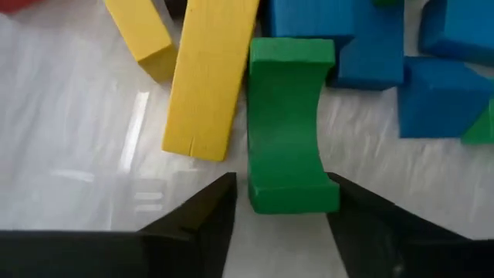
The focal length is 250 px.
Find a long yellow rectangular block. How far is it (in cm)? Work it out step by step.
Location: (206, 77)
Opposite edges: (175, 69), (242, 82)
Apparent size = √((242 − 175)² + (82 − 69)²) = 68 px
True size ≈ 2.3 cm
Distance = focal length × true size / apparent size = 250 × 2.3 / 68 = 8.5 cm
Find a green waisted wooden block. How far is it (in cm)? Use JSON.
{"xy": [289, 127], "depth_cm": 9.4}
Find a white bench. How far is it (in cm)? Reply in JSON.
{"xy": [77, 139], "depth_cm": 10.6}
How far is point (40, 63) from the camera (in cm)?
10.6
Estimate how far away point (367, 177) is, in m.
0.117
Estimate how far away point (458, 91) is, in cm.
10.8
